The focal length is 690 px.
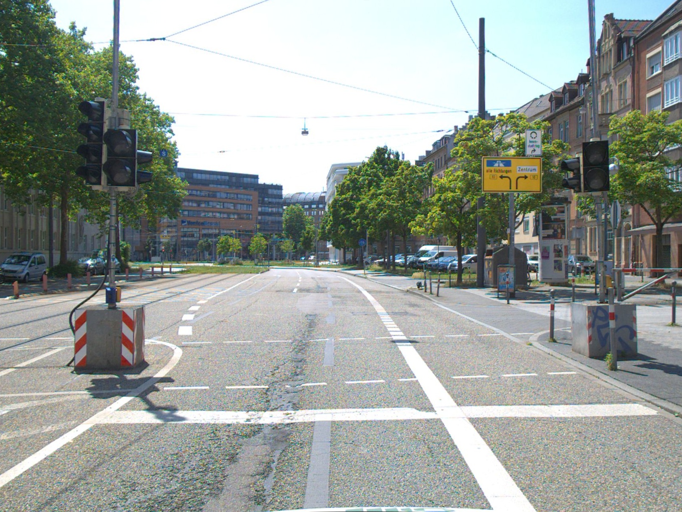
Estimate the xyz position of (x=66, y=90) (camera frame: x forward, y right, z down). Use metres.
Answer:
(35.74, -14.06, -8.09)

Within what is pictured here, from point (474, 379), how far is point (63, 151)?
34.6 m

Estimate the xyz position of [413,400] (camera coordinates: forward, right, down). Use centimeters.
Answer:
(732, 77, 147)

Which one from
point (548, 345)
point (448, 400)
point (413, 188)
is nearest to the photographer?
point (448, 400)

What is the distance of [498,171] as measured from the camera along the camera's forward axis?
2504cm

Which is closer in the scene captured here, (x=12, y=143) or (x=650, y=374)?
(x=650, y=374)

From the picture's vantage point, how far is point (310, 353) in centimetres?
1110

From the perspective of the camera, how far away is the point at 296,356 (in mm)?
10761

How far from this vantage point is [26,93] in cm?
3490

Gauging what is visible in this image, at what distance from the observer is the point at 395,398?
24.9 ft

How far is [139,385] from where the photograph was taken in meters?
8.35

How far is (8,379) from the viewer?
880 centimetres

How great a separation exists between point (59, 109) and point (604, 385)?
117 ft

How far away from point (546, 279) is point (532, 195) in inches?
257

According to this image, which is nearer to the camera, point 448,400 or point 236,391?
point 448,400

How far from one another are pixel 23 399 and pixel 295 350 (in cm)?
464

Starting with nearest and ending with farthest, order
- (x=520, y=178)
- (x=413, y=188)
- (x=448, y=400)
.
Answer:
(x=448, y=400)
(x=520, y=178)
(x=413, y=188)

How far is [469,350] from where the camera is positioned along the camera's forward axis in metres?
11.2

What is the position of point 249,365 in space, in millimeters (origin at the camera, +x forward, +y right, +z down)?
(9806, -1300, 1480)

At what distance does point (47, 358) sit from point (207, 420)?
5.02 metres

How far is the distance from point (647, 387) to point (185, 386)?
18.0ft

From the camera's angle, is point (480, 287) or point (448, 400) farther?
point (480, 287)

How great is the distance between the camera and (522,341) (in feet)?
40.4
